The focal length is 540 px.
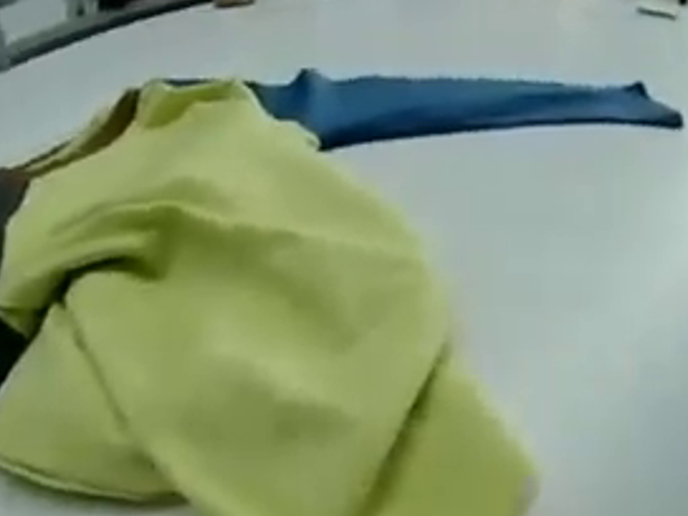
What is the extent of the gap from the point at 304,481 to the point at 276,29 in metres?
0.653

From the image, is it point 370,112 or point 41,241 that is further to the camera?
point 370,112

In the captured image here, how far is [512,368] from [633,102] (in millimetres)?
342

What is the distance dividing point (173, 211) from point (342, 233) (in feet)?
0.223

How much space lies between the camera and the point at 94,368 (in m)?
0.156

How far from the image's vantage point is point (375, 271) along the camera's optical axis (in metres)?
0.185

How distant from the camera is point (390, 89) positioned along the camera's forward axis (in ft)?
1.297

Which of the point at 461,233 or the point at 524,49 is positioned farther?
the point at 524,49

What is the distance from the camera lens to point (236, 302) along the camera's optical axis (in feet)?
0.585

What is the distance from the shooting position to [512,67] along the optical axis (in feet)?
1.547

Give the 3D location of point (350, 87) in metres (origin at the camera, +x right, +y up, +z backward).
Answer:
(0.004, 0.134, -0.405)

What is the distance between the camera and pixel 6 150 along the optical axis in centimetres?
40.8

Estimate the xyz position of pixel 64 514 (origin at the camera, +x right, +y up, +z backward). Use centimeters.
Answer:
(-8.5, -7.2, -13.1)

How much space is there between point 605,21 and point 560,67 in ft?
1.417

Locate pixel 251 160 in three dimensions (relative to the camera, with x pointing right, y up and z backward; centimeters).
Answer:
(-4.5, 4.8, -25.7)

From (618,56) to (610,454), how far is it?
566 mm

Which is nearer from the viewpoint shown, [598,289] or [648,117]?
[598,289]

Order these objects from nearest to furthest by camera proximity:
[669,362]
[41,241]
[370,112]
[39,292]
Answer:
[669,362], [39,292], [41,241], [370,112]

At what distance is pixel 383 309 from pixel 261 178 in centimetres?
10.2

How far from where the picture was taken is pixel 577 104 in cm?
37.5

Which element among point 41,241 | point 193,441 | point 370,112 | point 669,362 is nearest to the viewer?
point 193,441

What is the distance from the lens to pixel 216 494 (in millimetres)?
126

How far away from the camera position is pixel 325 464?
13.3cm
